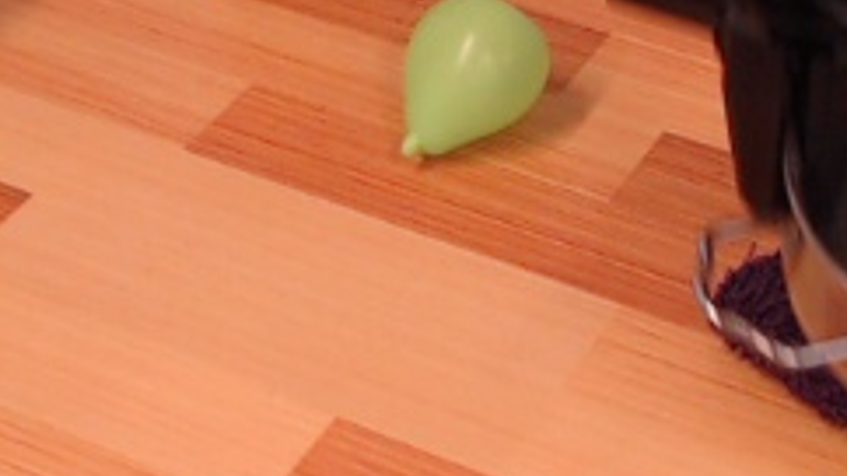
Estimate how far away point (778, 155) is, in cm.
44.3
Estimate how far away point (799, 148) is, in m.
0.452
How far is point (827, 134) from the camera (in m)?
0.426
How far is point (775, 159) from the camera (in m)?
0.442
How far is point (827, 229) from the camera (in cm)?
44.2
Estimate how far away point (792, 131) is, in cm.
44.5
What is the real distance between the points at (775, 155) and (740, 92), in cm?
1.7
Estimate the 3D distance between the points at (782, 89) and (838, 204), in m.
0.026
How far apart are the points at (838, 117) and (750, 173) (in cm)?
2.9
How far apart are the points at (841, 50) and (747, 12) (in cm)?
2.1
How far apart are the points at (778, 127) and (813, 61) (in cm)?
1.6
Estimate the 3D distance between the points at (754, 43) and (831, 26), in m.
0.016
